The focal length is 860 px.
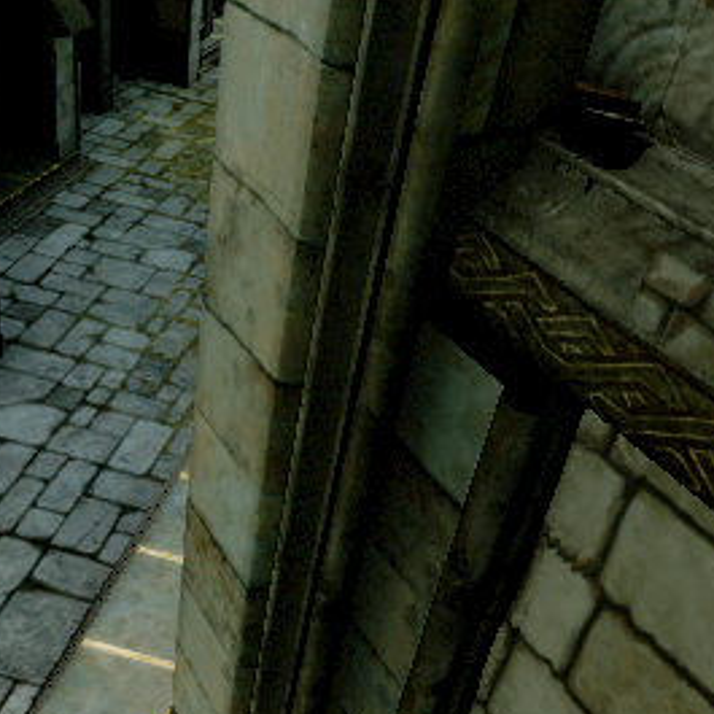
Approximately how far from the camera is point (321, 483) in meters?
2.06

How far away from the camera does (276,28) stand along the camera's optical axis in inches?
63.7

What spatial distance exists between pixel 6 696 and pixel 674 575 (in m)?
6.88

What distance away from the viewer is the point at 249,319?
1.94 m

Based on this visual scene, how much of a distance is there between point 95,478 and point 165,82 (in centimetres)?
1337

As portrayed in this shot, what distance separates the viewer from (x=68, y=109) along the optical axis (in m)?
15.0

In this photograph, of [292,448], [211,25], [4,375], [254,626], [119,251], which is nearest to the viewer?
[292,448]

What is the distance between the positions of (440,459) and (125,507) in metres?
7.59

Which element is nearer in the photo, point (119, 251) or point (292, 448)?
point (292, 448)

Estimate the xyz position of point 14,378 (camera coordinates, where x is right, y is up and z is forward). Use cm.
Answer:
(-406, -28, 1041)

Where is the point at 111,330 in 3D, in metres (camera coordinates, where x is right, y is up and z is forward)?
(-3.24, 0.33, 11.60)

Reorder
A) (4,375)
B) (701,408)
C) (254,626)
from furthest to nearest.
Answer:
(4,375)
(254,626)
(701,408)

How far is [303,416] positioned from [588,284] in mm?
709

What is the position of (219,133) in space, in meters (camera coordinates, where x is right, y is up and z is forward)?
(-0.29, 0.48, 1.89)

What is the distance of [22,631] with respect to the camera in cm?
752

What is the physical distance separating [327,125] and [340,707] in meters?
1.78

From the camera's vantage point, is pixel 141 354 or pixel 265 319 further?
pixel 141 354

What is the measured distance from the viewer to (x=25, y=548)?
8289mm

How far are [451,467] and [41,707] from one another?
624 centimetres

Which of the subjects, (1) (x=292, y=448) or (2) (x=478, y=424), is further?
(1) (x=292, y=448)

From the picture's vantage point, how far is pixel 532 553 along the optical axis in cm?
190

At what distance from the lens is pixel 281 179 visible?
5.59 ft

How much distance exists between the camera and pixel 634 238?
1.58 m
